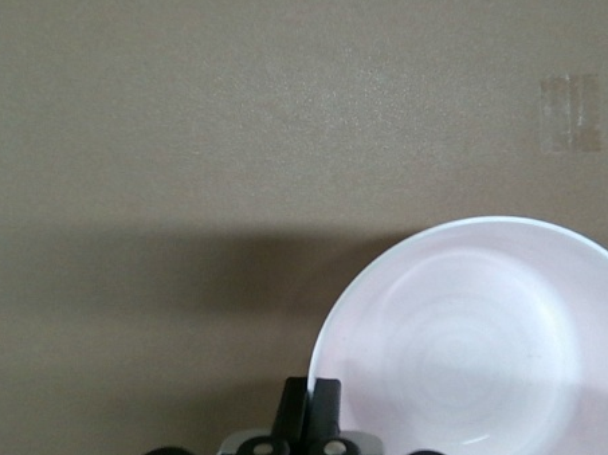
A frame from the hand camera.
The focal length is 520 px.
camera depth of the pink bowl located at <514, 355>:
18.5 centimetres
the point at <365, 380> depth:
18.9 centimetres
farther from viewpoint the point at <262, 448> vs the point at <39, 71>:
the point at <39, 71>
